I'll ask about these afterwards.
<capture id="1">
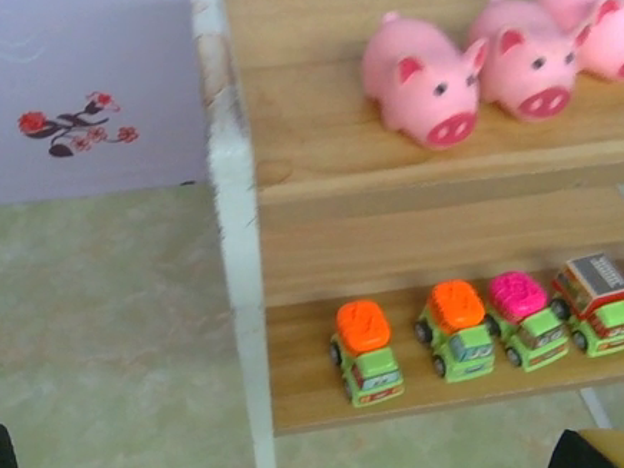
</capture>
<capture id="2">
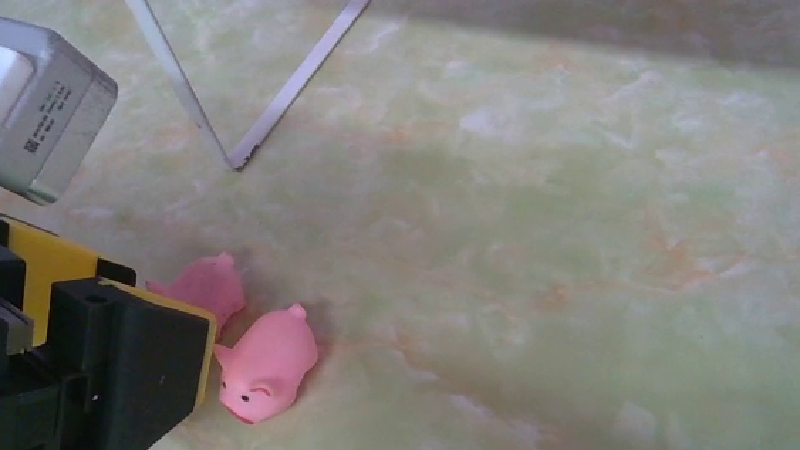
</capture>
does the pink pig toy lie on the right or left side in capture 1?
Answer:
Right
